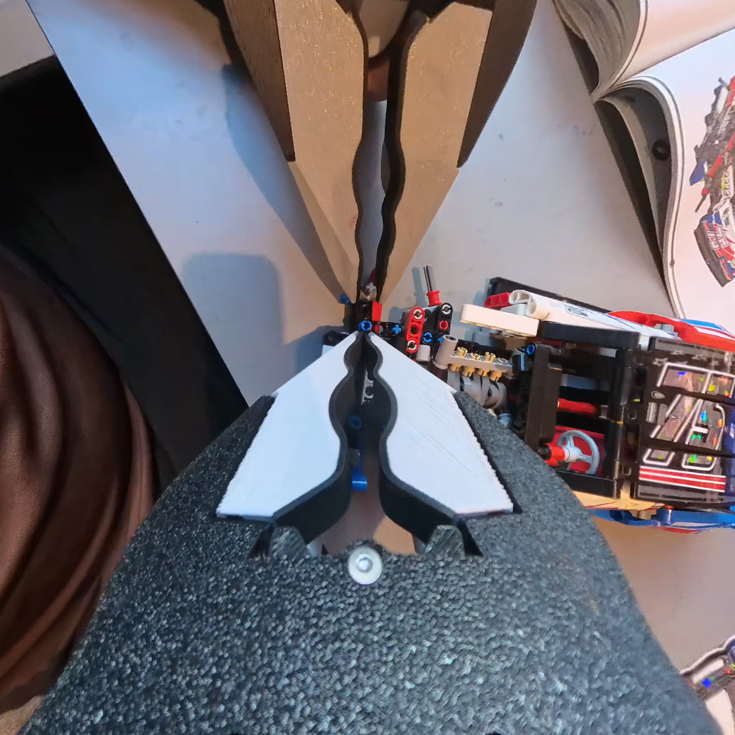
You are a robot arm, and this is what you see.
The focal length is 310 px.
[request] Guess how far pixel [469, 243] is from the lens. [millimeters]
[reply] That's 193 millimeters.
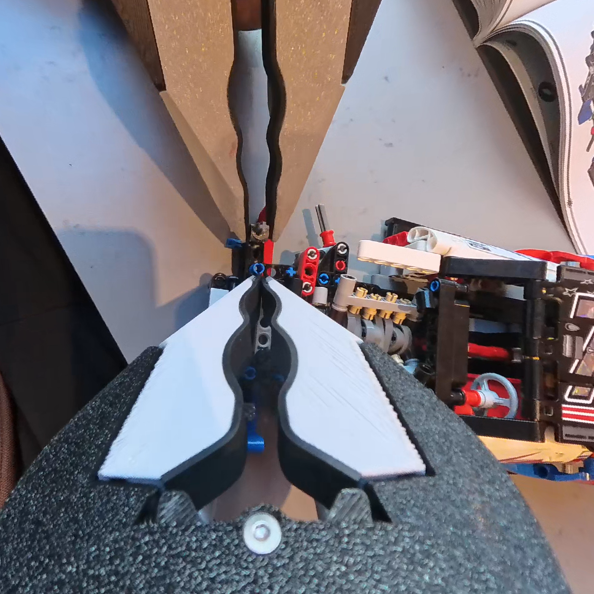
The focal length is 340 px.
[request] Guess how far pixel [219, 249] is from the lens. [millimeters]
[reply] That's 175 millimeters.
